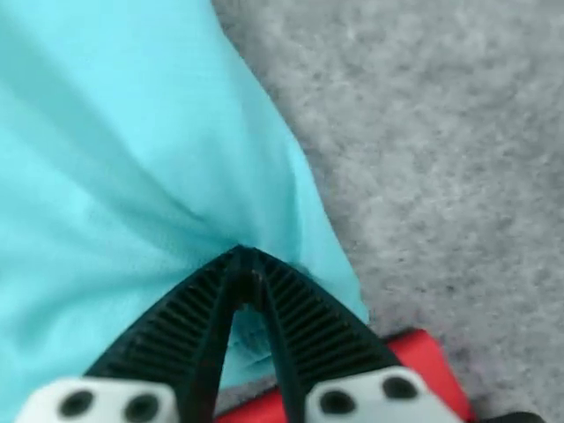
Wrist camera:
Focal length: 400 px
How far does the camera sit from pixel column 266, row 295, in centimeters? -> 10.9
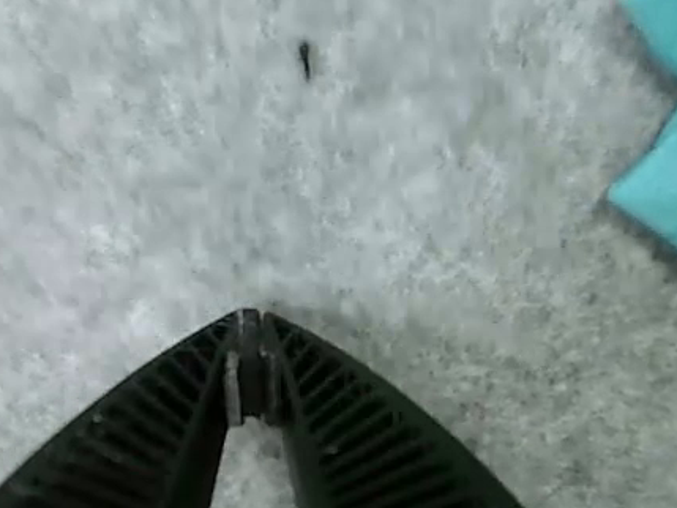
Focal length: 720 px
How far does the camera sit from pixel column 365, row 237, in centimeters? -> 12.2
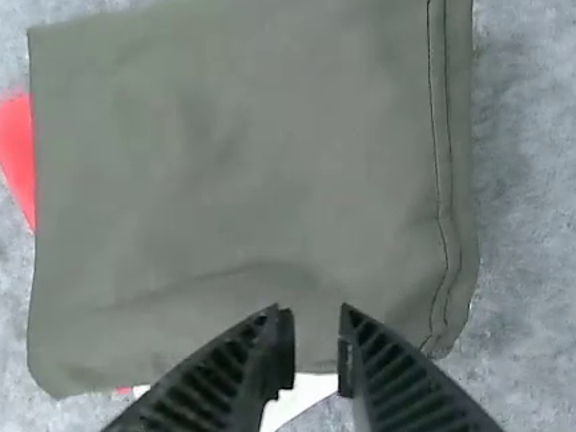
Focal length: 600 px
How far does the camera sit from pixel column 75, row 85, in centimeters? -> 26.1
